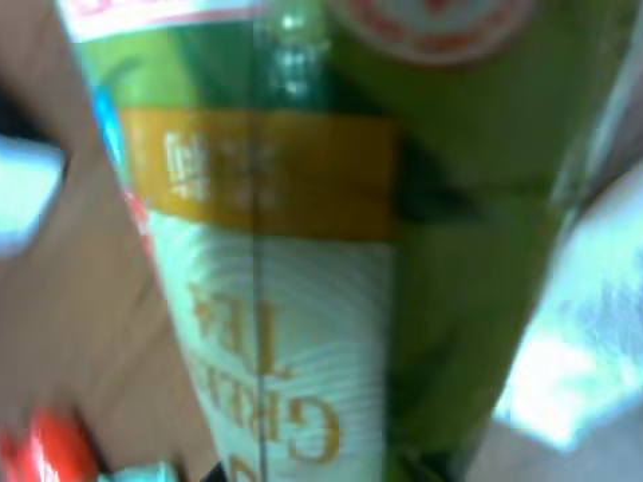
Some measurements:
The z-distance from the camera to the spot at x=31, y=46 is 29.4 cm.
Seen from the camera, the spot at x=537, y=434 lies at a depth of 21.2 cm.
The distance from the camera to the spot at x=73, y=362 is 33.5 cm.
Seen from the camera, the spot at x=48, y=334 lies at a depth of 34.0 cm.
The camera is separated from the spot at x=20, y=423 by 37.5 cm.
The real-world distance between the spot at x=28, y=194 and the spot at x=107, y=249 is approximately 7.1 cm.
